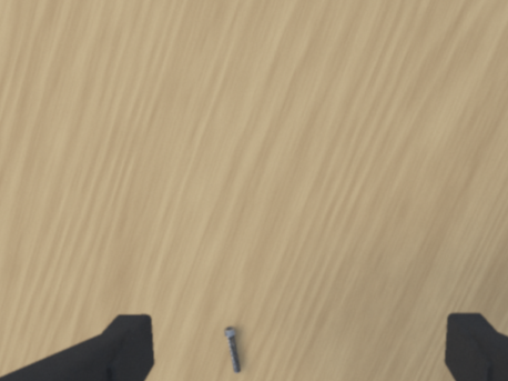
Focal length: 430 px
**Where's the bolt relative to you, gripper frame, all three ways, in mm? Roughly is fine. Say it as you would aloud.**
left twenty-six millimetres; down thirty-eight millimetres; forward sixty-two millimetres

**What's the left-right and up-down distance between where the gripper is pointing and pixel (x=10, y=124), in mm? Roughly is fine. Say it as you would aloud.**
left one hundred four millimetres; up fifty millimetres

**Lateral offset, tool tip to pixel (x=428, y=204), in mm? Roughly is fine. Say it as you would aloud.**
right fifty-one millimetres

**Camera distance of pixel (x=428, y=204), in mm? Roughly is fine. Say it as you would aloud.**
one hundred seventy millimetres

